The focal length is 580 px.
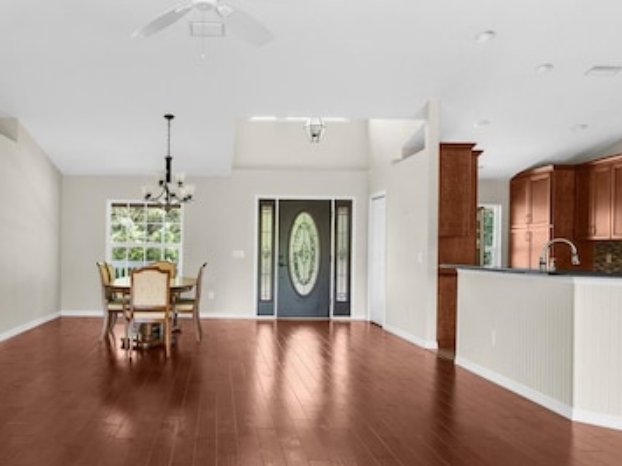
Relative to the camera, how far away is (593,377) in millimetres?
4197

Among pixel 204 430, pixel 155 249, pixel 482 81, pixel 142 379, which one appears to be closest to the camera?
pixel 204 430

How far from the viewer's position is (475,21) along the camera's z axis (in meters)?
5.45

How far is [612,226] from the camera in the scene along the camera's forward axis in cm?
812

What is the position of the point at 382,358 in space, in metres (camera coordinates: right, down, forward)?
(0.73, 1.34, 6.36)

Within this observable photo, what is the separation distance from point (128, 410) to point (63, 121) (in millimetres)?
4634

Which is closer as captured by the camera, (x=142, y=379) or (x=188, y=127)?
(x=142, y=379)

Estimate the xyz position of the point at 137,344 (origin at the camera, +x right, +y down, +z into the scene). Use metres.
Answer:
(-2.02, 1.29, 6.50)

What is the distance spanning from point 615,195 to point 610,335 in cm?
448

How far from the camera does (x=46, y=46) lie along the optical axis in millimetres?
5296

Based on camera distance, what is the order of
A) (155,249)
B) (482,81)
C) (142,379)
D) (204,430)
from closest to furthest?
(204,430) < (142,379) < (482,81) < (155,249)

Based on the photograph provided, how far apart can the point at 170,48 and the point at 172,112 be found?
162 cm

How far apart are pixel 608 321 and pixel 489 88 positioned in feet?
10.9

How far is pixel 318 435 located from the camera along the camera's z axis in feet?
11.8

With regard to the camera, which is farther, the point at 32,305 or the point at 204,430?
the point at 32,305

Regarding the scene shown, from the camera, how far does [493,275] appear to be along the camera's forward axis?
5.41 meters

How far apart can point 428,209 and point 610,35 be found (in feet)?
7.71

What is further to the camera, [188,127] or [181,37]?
[188,127]

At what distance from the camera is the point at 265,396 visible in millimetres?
4461

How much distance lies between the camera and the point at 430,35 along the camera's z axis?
5.62 metres

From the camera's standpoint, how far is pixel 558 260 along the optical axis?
9.04m

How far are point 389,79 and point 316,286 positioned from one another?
4260 mm

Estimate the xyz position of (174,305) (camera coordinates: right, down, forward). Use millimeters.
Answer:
(-1571, 832, 6465)
